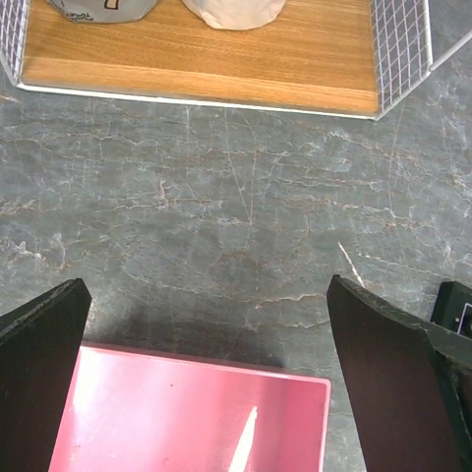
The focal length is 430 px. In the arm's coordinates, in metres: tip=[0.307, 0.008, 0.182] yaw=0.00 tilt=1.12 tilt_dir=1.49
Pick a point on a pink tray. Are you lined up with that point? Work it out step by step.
Pink tray: at (160, 412)
Spot straight below the gripper: (169, 314)
Error right in the image ≈ -0.004 m
Error up in the image ≈ -0.067 m
Image right, in the arm's axes = (cos(yaw), sin(yaw)) = (cos(0.00), sin(0.00)) = (1.000, 0.000)
Image up, in the arm's axes = (-sin(yaw), cos(yaw)) = (0.000, 1.000)
Move = error right × image right + error up × image up = -0.004 × (1.000, 0.000) + (-0.067) × (0.000, 1.000) = (-0.004, -0.067) m
New position = tip + move = (0.307, 0.008) + (-0.004, -0.067) = (0.303, -0.059) m
Length of the move = √((-0.004)² + (-0.067)²) = 0.067 m
Lined up (within 0.02 m)? 0.067 ≥ 0.02, so no
